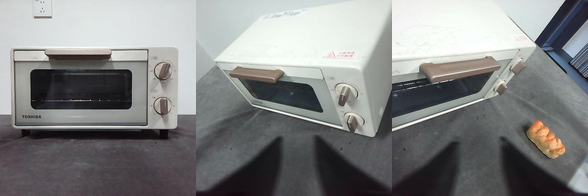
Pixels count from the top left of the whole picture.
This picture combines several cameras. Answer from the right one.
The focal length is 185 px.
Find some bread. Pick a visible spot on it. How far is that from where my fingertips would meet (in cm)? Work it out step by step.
Where the fingertips would meet: pixel (482, 142), depth ≈ 12.3 cm
Bread: pixel (546, 138), depth ≈ 48.4 cm
Forward = object depth - fingertip depth = 48.4 - 12.3 = 36.1 cm
Right of the fingertips ≈ 17.1 cm
Down from the fingertips ≈ 7.6 cm
Total distance = sqrt(forward^2 + right^2 + down^2) = sqrt(36.1^2 + 17.1^2 + 7.6^2) = 40.7 cm
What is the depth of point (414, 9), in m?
0.274
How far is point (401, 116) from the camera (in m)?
0.315
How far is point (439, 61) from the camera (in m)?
0.246
